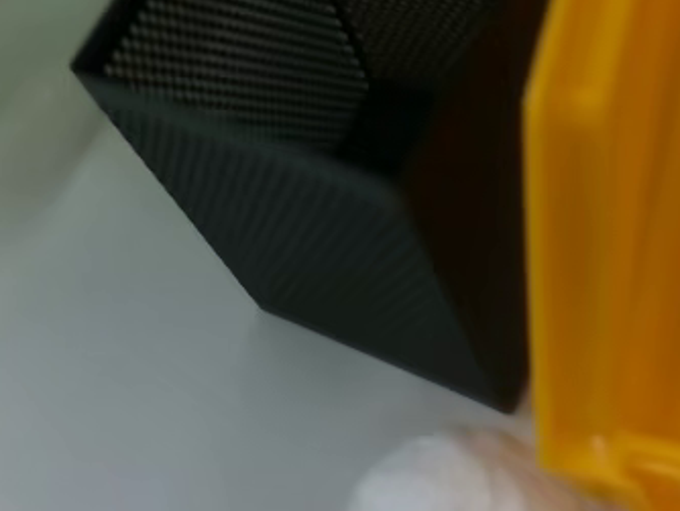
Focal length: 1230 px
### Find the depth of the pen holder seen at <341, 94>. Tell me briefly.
Roughly 12.3 inches from the viewpoint.

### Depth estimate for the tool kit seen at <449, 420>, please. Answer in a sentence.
I can't see the tool kit here.

